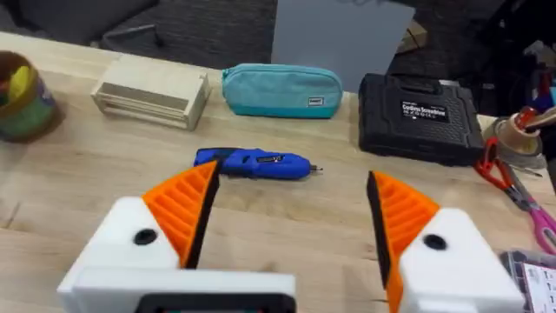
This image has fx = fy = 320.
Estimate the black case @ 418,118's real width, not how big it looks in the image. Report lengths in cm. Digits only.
15.7
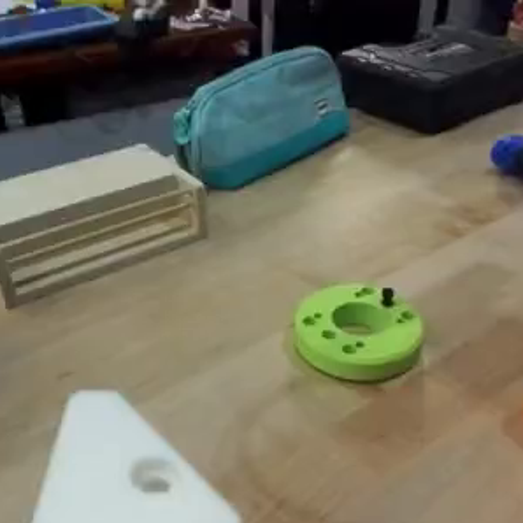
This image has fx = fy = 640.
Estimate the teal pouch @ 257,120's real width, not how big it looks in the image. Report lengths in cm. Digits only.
10.8
